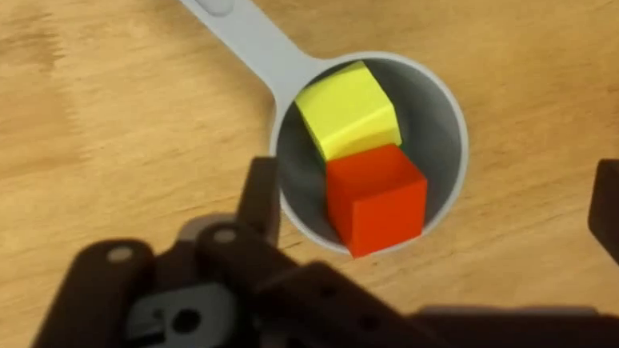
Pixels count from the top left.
Is the width of the yellow block located at (345, 106) too great for fingers that open to 7 cm? Write 1 for yes and 0 for no.
0
With the red block located at (374, 178) as the fixed target, is the yellow block located at (345, 106) moved down or up in the image?
down
